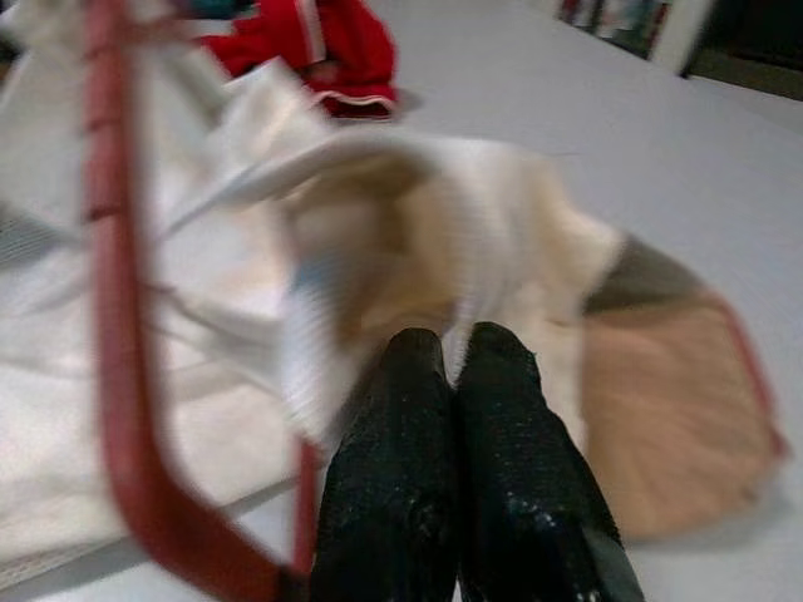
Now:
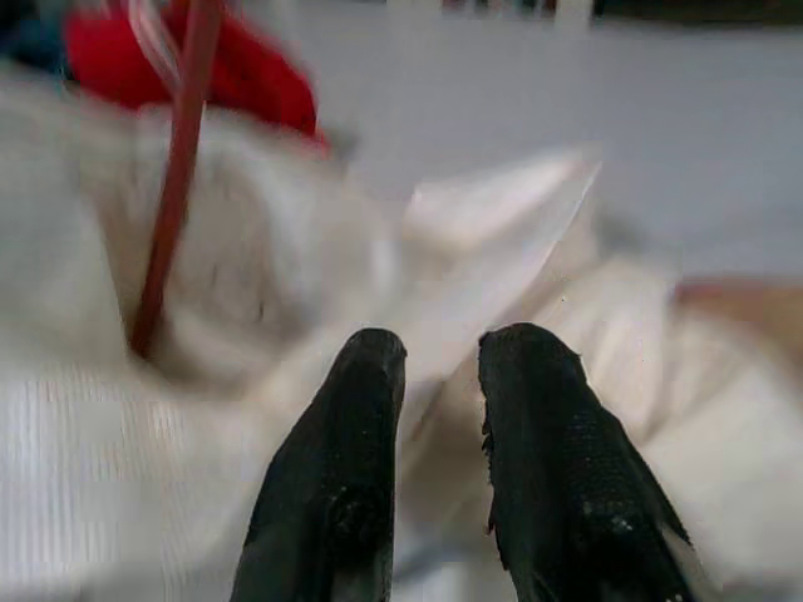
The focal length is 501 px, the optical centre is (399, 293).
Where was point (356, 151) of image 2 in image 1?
[416, 103]
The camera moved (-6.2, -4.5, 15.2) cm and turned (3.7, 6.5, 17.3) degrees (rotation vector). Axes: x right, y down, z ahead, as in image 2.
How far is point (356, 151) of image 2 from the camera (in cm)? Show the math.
Match in image 1: (416, 103)
Lens distortion: small
Without the rotation = (416, 103) rotated by (-3.7, -6.5, -17.3) degrees = (308, 149)
Shift in x = 308 − 356 = -48 px
Pixels from centre = 308 − 399 = -91 px
Depth = (focal length × move right − pixels from centre × move ahead) / shift = (501 × (-6.2) − (-91) × 15.2) / (-48) = (-3106.2 − (-1383.2)) / (-48) = -1723 / (-48) = 35.9 cm
